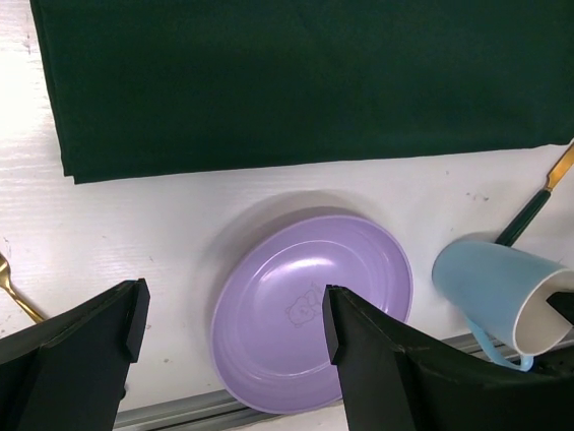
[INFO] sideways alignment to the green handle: 11.5 inches right
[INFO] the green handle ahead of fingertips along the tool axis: 8.2 inches
